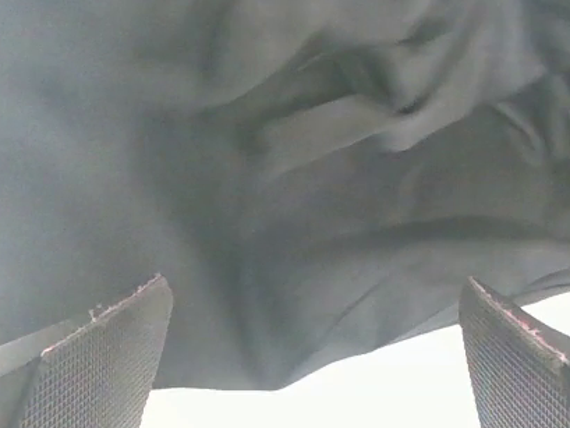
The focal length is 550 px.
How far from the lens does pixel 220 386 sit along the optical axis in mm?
235

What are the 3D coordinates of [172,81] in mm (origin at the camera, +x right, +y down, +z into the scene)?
(-39, -46, 194)

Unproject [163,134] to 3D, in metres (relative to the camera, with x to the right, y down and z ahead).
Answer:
(-0.043, -0.028, 0.199)

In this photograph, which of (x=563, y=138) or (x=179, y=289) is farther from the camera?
(x=563, y=138)

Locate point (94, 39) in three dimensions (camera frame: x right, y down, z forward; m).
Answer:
(-0.060, -0.055, 0.180)

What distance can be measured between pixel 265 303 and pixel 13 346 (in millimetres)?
153

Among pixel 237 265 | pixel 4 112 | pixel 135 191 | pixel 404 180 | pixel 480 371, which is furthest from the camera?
pixel 404 180

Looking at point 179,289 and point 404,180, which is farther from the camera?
point 404,180

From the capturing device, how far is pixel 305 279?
25.5 centimetres

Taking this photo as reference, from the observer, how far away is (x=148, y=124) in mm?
196

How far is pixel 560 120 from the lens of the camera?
300mm

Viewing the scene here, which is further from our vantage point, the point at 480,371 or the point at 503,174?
the point at 503,174

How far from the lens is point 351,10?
0.201 metres

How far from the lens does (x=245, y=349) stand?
0.795 feet

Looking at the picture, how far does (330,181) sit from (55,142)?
0.375 ft

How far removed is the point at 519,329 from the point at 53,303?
156 millimetres

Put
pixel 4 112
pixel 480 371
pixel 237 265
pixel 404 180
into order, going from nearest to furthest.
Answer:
pixel 480 371 < pixel 4 112 < pixel 237 265 < pixel 404 180

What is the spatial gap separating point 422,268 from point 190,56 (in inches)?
6.16

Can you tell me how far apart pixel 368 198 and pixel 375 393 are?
0.126m

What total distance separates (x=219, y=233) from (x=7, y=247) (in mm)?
75

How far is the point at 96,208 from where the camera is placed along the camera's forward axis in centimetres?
19.5

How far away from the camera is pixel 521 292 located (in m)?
0.275

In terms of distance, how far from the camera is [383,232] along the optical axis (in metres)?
0.273
